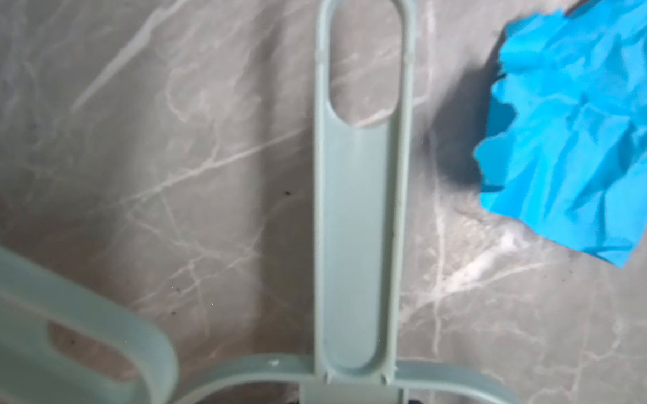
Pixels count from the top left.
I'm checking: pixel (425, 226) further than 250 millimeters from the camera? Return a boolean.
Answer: false
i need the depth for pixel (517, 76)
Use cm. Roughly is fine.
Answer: 8 centimeters
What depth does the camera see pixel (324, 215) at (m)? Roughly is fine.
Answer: 0.08 meters
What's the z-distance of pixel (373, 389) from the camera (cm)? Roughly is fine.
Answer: 8 centimeters
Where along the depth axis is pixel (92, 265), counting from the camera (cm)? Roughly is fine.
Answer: 11 centimeters
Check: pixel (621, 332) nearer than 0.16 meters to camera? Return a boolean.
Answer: true
